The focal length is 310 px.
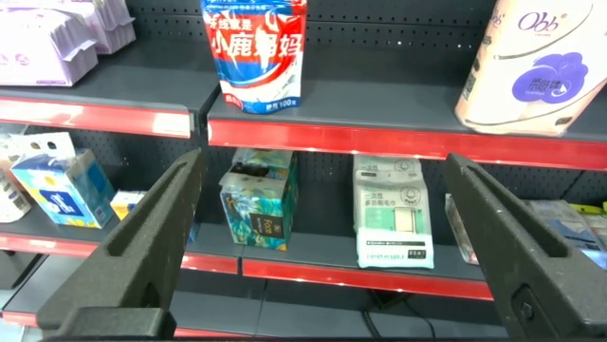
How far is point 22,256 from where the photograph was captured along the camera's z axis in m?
1.118

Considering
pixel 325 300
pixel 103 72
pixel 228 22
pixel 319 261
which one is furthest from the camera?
pixel 325 300

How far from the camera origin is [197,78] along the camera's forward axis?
538mm

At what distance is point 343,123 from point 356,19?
0.300 metres

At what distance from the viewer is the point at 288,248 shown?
28.74 inches

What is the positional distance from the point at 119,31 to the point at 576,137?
0.793m

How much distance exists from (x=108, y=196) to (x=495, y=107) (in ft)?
2.714

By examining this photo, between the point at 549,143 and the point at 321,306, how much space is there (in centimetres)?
76.6

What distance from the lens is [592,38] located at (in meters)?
0.349

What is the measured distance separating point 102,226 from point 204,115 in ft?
1.569

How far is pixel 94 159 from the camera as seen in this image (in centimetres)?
71.5

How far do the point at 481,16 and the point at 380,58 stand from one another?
20.6 cm

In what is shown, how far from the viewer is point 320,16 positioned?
633 millimetres

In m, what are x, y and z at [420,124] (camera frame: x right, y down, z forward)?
(0.171, -0.072, 0.454)

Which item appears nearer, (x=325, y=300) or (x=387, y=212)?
(x=387, y=212)

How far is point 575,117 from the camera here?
1.356 ft

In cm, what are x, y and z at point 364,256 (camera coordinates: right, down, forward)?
(13.6, 18.3, 69.3)

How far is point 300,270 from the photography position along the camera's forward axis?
697 millimetres

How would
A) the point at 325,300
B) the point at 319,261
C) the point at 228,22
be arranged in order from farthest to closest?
1. the point at 325,300
2. the point at 319,261
3. the point at 228,22

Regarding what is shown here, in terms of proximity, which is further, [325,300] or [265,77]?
[325,300]

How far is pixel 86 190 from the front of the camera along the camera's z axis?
69.7 centimetres

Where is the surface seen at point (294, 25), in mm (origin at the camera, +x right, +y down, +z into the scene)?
(-12, -201, 418)

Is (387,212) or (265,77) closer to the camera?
(265,77)
